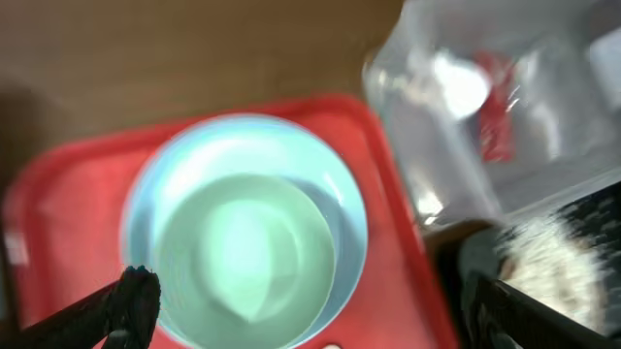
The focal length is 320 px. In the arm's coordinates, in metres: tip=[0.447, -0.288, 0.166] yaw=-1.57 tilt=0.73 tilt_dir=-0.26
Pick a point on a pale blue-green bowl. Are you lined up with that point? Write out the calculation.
Pale blue-green bowl: pixel (243, 241)
Where the gripper would land, going straight down: (262, 266)
Error right in the image: about -0.016 m
Error up in the image: about 0.019 m
Image right, in the arm's axes = (cos(yaw), sin(yaw)) = (cos(-1.57), sin(-1.57)) = (0.001, -1.000)
Image up, in the arm's axes = (-sin(yaw), cos(yaw)) = (1.000, 0.001)
Move = error right * image right + error up * image up = -0.016 * (0.001, -1.000) + 0.019 * (1.000, 0.001) = (0.019, 0.016) m
Goal = tip + move = (0.447, -0.288) + (0.019, 0.016) = (0.466, -0.272) m
Length of the move = sqrt(0.019^2 + 0.016^2) = 0.025 m
Lined up (within 0.02 m)? 0.025 >= 0.02, so no
